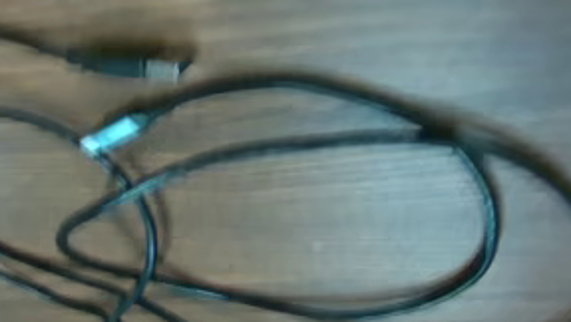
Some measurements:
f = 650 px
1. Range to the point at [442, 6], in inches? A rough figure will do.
8 inches
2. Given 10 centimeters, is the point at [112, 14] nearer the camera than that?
No
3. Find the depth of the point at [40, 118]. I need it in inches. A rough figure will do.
11 inches
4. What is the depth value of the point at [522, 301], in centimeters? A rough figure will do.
26 centimeters
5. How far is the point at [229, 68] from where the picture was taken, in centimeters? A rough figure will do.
23 centimeters
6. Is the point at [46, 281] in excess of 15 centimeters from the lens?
Yes
